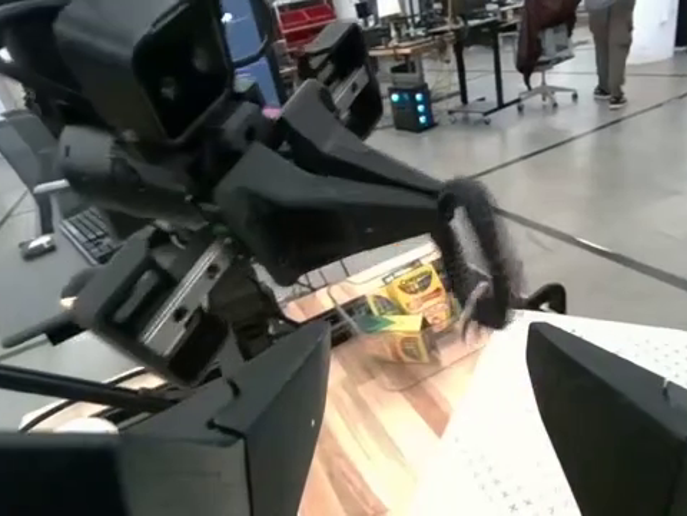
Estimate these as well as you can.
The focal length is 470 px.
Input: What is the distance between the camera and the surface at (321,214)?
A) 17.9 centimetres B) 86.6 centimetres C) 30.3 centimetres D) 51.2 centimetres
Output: A
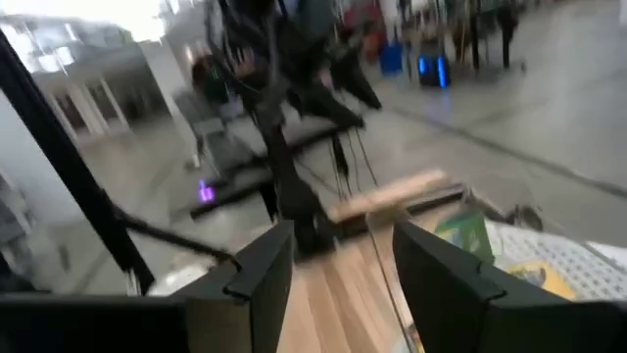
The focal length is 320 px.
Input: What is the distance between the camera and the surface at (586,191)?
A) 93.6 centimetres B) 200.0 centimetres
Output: B
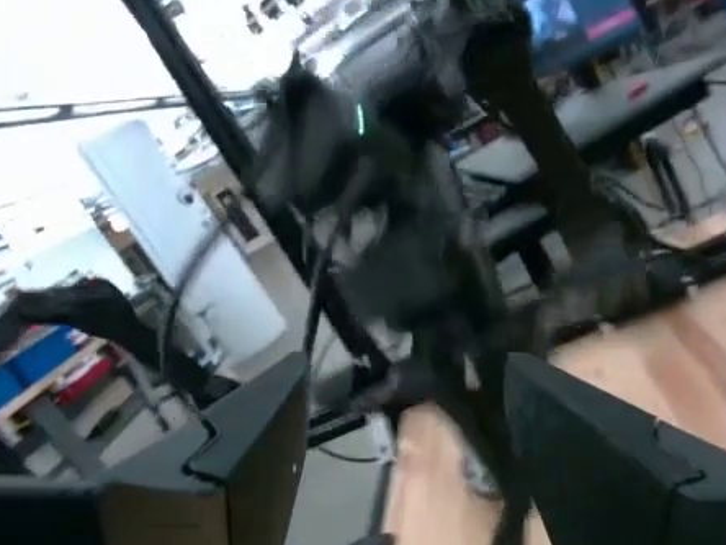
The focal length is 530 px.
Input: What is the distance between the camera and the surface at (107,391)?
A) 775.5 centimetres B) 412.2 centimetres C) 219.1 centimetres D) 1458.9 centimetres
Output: B
